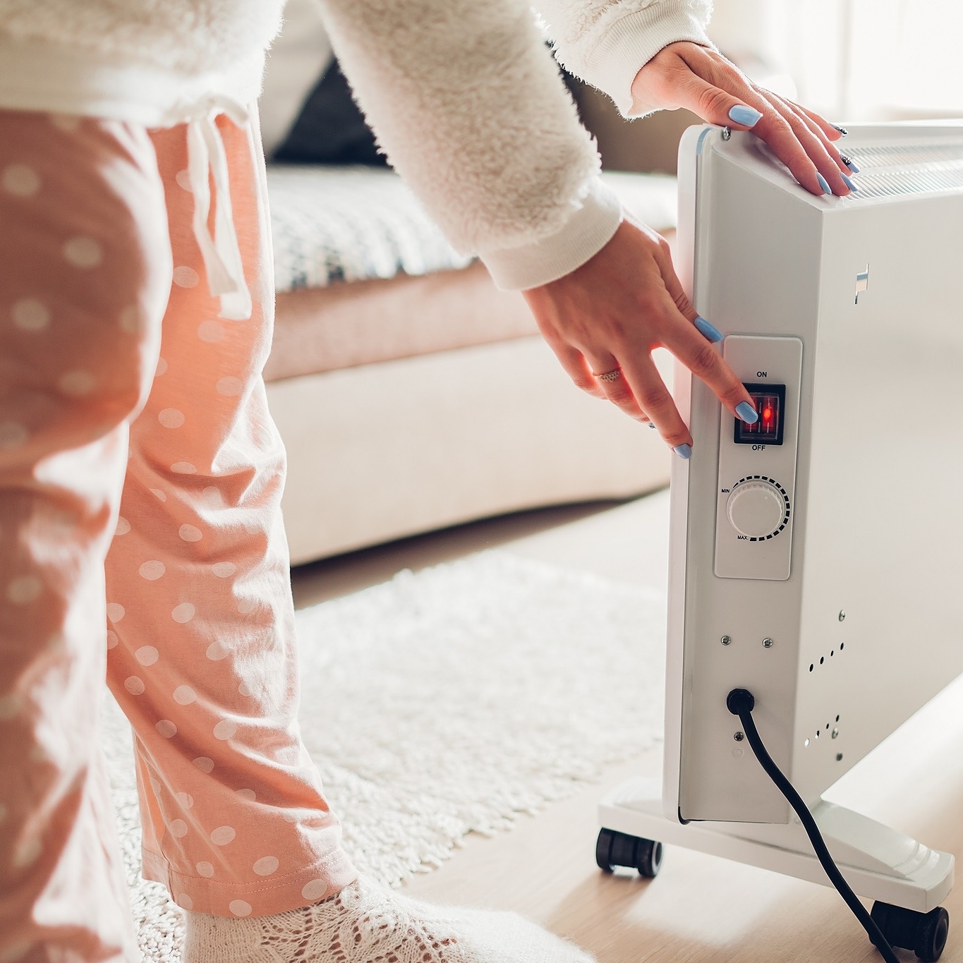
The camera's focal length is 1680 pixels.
- Check which of the dark pillow at x=331, y=128 and the sweater cuff at x=559, y=243 is farther from the camera.
- The more distant is the dark pillow.
- At what distance from the camera does the beige sofa at x=436, y=409 appear?
- The depth is 192 centimeters.
- is the heater side panel at x=731, y=607 further away than 200 centimeters from cam
True or false?
- false
